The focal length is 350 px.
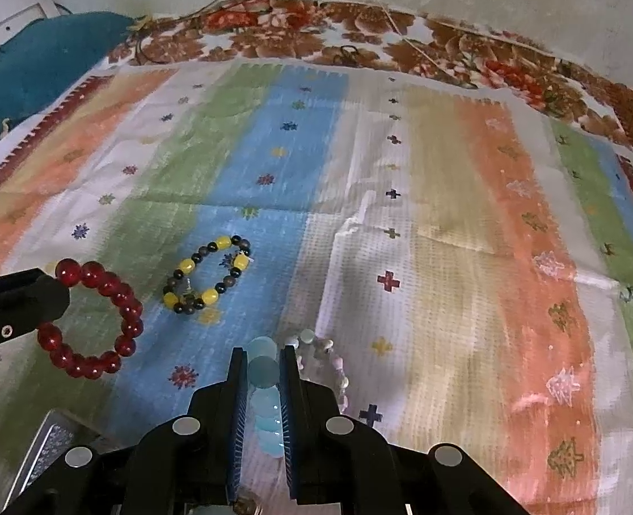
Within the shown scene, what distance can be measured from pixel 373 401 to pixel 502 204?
0.932ft

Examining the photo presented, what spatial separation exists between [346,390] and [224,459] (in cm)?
18.2

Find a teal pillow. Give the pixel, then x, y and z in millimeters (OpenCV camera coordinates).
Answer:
(9, 76), at (-654, -424, 465)

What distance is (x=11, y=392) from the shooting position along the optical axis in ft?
0.646

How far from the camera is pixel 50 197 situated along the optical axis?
358 mm

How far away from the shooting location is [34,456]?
0.132 metres

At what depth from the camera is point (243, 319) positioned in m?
0.273

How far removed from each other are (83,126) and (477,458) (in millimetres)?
695

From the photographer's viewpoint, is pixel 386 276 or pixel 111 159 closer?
pixel 386 276

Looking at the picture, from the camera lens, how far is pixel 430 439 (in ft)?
0.708

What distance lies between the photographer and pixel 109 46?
67.0 cm

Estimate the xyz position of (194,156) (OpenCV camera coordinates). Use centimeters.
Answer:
(-15.1, -13.0, 40.9)

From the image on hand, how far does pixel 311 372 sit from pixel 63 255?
11.23 inches

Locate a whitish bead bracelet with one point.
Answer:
(329, 360)

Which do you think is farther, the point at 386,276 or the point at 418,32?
the point at 418,32

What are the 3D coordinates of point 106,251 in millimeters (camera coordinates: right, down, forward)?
(-213, -8, 311)

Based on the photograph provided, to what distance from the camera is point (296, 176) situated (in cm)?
38.3

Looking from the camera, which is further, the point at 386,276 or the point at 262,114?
the point at 262,114

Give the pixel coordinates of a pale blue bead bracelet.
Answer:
[267,400]

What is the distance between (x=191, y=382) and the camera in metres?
0.236
